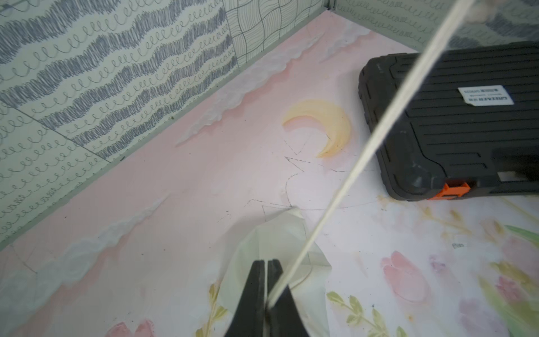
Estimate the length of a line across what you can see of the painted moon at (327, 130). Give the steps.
True size: about 14.8 cm
Opposite edges: (298, 102), (344, 146)
Size in pixels = sqrt((344 - 298)^2 + (146 - 102)^2) = 64 px
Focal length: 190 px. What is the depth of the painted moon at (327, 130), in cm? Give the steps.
Distance = focal length * true size / size in pixels = 190 * 14.8 / 64 = 43.9 cm
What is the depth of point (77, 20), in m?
0.292
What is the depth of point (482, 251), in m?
0.297
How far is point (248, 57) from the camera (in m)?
0.562
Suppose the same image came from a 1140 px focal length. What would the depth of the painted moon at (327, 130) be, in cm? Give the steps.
Distance = focal length * true size / size in pixels = 1140 * 14.8 / 64 = 263.6 cm
